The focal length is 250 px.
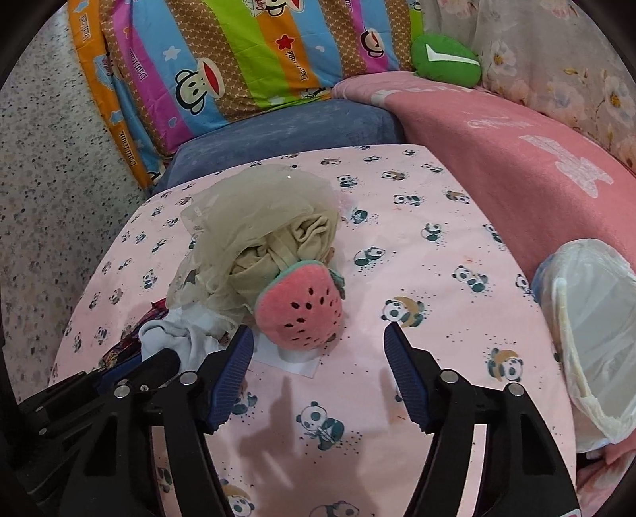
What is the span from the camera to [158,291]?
10.27 inches

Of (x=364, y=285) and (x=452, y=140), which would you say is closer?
(x=364, y=285)

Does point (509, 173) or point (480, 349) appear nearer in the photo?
point (480, 349)

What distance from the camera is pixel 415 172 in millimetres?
340

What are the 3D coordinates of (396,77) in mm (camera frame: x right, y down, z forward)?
(332, -817, 789)

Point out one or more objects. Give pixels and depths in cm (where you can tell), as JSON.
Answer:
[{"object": "white bag", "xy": [588, 338]}, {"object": "watermelon plush", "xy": [304, 306], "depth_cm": 14.2}]

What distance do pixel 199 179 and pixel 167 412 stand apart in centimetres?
53.5

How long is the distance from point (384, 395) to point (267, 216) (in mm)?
145

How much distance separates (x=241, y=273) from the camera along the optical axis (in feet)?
0.49

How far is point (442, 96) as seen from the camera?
557 mm

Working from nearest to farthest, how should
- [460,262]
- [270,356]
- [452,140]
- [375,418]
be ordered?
[375,418] → [270,356] → [460,262] → [452,140]

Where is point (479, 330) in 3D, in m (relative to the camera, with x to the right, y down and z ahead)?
(0.131, 0.052, 0.168)

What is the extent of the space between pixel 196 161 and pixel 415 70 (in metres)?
1.11

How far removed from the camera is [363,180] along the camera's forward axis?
33.9 centimetres

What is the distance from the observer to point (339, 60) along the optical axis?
29.41 inches

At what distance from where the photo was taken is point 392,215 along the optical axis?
27.8 centimetres

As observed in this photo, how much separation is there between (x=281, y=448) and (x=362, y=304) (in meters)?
0.13

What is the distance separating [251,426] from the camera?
0.15m
